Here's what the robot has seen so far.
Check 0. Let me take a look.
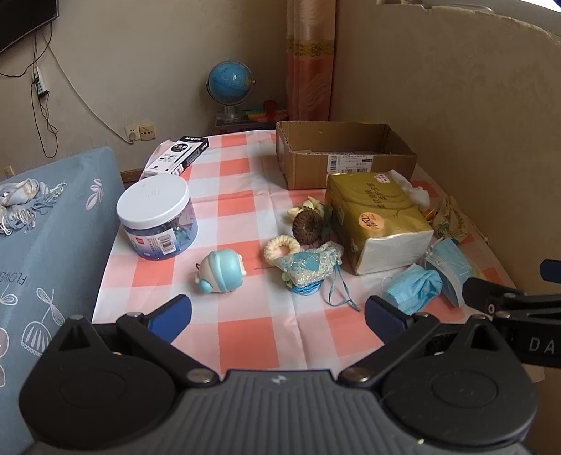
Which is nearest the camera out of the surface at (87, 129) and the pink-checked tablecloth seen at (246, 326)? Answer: the pink-checked tablecloth seen at (246, 326)
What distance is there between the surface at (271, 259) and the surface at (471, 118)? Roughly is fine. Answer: about 41 centimetres
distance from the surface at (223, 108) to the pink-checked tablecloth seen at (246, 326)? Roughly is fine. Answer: about 128 centimetres
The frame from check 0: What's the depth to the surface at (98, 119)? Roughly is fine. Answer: about 113 centimetres
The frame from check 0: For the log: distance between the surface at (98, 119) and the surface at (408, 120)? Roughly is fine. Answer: about 148 centimetres
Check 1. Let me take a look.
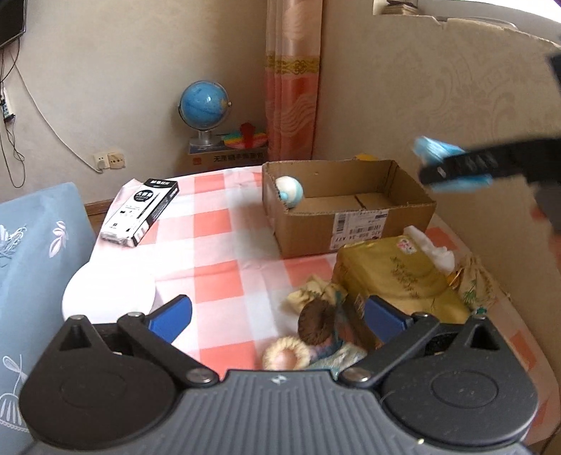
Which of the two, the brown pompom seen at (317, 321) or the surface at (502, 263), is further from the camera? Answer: the surface at (502, 263)
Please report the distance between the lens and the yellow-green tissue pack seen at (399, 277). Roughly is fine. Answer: about 23 centimetres
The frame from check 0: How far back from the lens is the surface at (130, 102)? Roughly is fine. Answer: about 113 centimetres
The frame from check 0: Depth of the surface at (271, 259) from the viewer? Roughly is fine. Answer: about 30 centimetres
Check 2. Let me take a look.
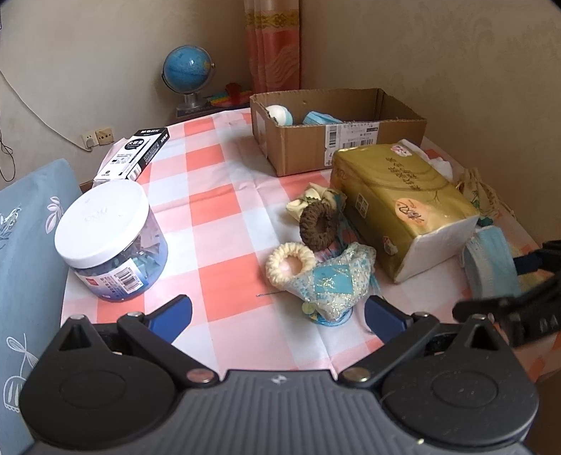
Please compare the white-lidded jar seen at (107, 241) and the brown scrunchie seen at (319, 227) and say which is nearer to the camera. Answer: the white-lidded jar
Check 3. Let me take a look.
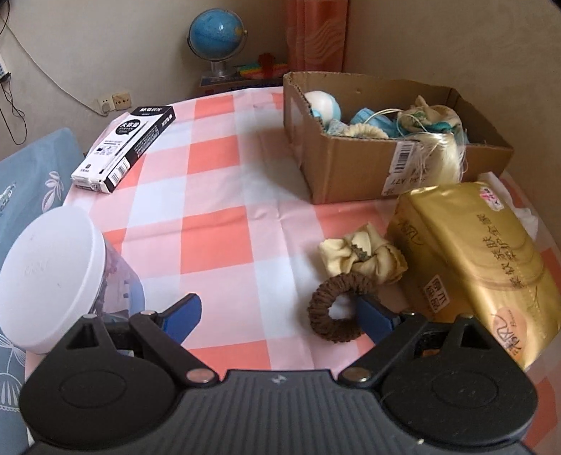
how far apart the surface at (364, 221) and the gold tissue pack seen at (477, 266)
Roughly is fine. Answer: about 11 centimetres
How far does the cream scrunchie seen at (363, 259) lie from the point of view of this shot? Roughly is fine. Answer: about 17 centimetres
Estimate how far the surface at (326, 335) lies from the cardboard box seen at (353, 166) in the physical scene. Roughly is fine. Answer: about 12 centimetres
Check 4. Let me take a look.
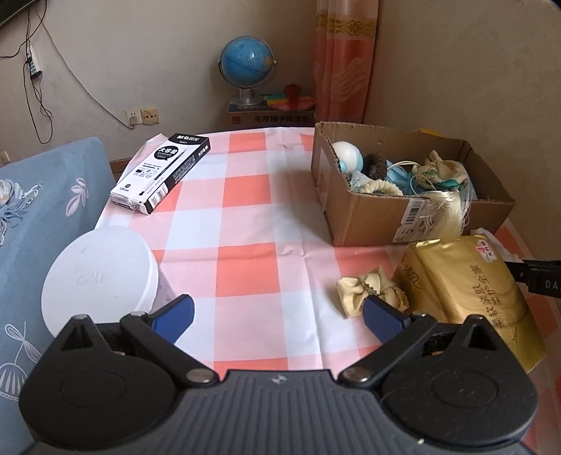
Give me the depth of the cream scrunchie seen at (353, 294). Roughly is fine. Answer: about 20 centimetres
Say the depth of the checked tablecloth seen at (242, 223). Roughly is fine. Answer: about 28 centimetres
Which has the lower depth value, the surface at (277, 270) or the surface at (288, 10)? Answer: the surface at (277, 270)
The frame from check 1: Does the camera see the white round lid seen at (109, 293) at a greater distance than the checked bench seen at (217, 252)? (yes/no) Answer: no
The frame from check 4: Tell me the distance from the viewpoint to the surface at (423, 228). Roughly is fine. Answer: about 24 centimetres
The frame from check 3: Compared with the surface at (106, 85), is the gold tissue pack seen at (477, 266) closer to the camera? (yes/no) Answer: yes
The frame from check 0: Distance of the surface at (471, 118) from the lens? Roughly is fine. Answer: about 34 centimetres
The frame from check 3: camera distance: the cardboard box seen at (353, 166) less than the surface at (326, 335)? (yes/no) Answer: no
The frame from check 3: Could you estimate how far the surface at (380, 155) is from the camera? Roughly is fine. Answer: about 18 centimetres
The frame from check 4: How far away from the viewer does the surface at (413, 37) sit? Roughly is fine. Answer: about 46 centimetres
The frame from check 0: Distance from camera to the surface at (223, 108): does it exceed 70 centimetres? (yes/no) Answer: yes
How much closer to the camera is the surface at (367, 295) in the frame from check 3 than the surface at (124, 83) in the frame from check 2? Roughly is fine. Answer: 81 centimetres
